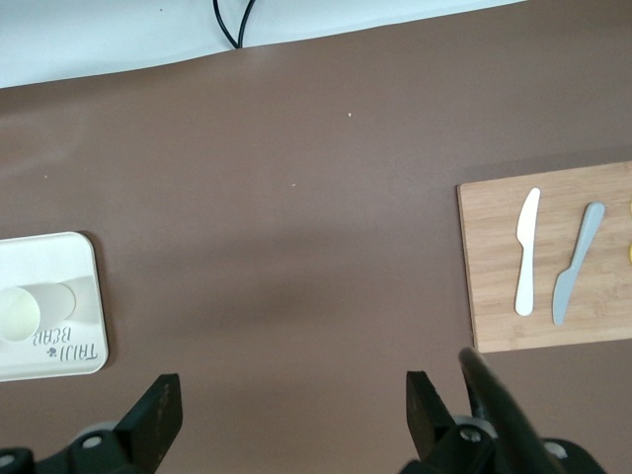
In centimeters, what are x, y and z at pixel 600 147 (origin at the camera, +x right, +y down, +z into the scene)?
(38.4, -12.4, 51.4)

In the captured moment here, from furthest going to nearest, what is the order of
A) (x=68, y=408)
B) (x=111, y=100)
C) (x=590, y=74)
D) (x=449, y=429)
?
(x=68, y=408) → (x=111, y=100) → (x=590, y=74) → (x=449, y=429)

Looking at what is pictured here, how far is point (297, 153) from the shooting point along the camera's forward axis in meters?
0.547

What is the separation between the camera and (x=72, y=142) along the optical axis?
57.3cm

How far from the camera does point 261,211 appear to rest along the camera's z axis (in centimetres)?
55.7

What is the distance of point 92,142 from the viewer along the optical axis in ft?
1.872

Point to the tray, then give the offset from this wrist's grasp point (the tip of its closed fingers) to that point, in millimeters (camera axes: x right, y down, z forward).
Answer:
(69, 342), offset (-378, 102, 428)

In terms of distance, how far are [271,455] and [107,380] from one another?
282 mm

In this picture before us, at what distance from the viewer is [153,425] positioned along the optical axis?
123mm

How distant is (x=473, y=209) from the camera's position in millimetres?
525

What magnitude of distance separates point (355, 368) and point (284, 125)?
1.206 ft

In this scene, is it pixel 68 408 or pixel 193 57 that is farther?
pixel 68 408

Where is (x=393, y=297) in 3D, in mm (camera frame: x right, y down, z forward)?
(108, 85, 550)

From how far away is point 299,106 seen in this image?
543 millimetres

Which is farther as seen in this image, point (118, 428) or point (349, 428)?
point (349, 428)

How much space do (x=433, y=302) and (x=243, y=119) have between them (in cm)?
37.8

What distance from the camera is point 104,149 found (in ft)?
1.869

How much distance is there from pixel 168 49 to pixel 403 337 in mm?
541
